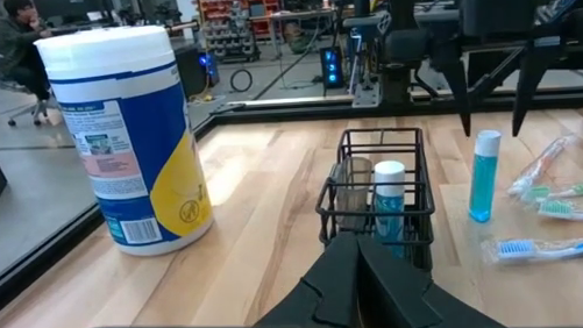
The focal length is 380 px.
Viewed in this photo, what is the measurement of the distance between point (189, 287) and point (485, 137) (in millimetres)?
322

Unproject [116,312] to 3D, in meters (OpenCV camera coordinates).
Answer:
(-0.159, 0.136, 0.348)

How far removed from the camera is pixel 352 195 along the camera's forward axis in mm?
302

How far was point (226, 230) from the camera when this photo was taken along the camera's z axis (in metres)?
0.44

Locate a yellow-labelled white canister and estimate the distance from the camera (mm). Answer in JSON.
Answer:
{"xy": [126, 134], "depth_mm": 353}

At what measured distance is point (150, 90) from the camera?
13.77 inches

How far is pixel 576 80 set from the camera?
2.304 feet

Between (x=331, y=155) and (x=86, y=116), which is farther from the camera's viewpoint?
(x=331, y=155)

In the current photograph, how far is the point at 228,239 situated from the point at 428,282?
1.209 feet

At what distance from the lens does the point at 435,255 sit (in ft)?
1.15

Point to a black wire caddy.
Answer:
[414,212]

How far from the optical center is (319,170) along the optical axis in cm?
55.1

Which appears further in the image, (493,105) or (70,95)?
(493,105)

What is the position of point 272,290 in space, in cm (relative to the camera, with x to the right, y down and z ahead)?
(-1.7, 11.6, 34.2)

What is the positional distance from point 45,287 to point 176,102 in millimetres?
228

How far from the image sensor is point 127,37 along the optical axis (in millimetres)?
335

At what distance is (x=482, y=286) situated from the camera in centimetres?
30.8

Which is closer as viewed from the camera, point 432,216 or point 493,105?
point 432,216

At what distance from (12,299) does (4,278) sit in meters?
0.02
